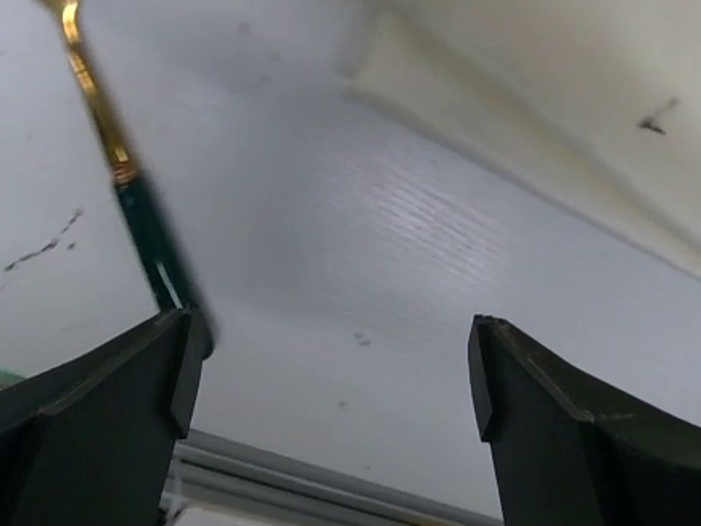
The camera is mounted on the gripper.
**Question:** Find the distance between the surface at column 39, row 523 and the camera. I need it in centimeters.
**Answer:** 8.3 centimeters

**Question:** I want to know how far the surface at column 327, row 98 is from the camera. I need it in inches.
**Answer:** 7.7 inches

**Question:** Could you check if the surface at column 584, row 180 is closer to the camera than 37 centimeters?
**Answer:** yes

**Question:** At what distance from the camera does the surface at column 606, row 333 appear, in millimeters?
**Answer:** 269 millimeters

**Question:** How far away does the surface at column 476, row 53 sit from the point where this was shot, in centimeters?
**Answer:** 18.8 centimeters

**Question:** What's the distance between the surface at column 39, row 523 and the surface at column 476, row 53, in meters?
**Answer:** 0.163 meters

